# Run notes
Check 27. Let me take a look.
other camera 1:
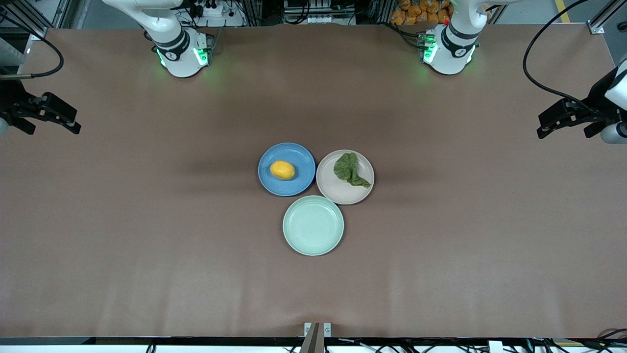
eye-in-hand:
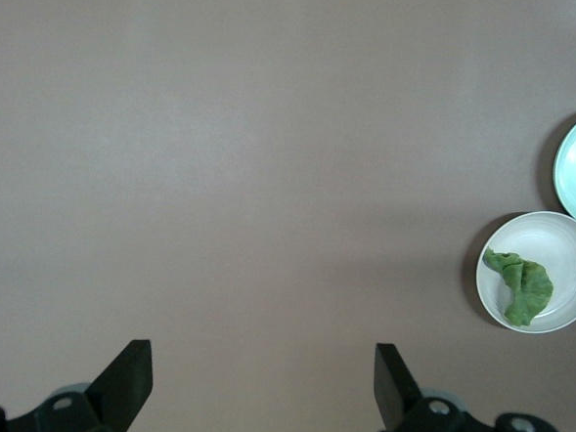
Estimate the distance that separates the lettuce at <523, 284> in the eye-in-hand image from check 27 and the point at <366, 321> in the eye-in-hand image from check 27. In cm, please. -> 25.7
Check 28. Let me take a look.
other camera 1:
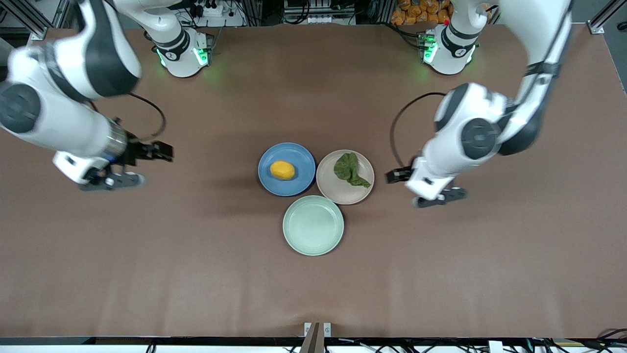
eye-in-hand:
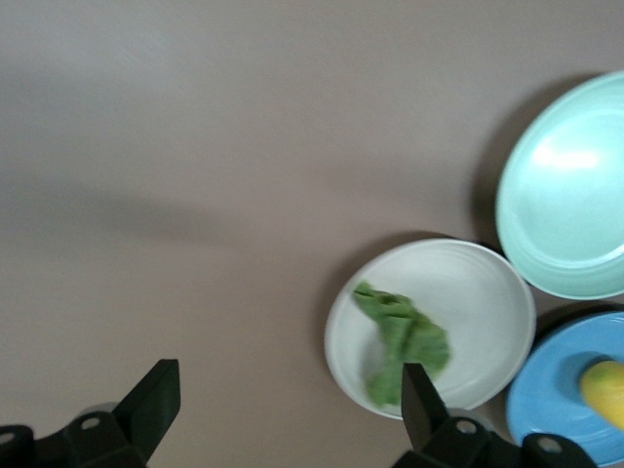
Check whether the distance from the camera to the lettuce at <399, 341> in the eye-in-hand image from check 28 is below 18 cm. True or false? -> False
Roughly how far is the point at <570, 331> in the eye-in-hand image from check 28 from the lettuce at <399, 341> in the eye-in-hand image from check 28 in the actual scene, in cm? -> 17.5
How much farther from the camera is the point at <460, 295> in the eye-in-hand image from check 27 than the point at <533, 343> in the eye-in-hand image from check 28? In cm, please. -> 23.3
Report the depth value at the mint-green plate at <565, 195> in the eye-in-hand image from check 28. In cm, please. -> 33.8
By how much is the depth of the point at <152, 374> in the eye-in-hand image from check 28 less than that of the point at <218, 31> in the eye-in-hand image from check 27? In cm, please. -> 44.8
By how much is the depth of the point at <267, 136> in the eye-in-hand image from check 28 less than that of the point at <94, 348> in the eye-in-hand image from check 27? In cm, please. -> 32.6
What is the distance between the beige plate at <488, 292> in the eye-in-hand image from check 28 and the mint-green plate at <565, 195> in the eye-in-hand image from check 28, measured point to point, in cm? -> 11.1
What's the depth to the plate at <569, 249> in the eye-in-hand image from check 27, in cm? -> 60.5
